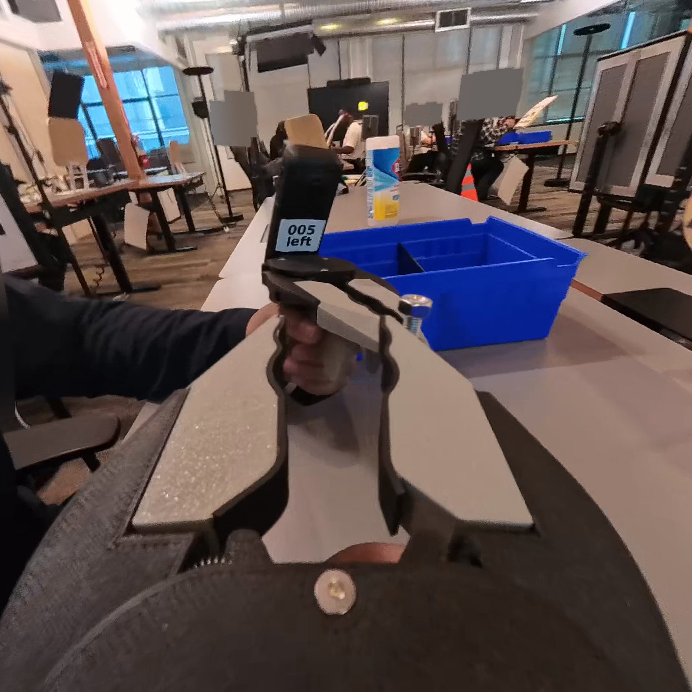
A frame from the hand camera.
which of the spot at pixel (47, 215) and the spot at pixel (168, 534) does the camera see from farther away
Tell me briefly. The spot at pixel (47, 215) lies farther out.
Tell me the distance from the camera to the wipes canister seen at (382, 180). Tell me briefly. 0.906 m or so.
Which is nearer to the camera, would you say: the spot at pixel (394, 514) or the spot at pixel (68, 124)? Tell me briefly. Looks like the spot at pixel (394, 514).
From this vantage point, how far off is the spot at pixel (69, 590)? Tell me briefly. Estimated at 0.051 m.
